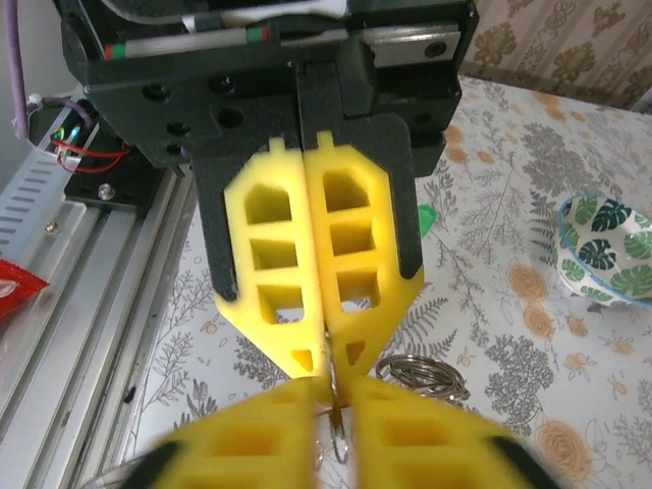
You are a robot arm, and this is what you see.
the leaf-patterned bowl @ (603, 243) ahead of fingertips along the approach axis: 30 cm
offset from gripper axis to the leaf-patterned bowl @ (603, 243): 29 cm to the right / 10 cm down
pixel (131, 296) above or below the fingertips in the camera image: above
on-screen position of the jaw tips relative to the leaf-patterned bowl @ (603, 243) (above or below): below
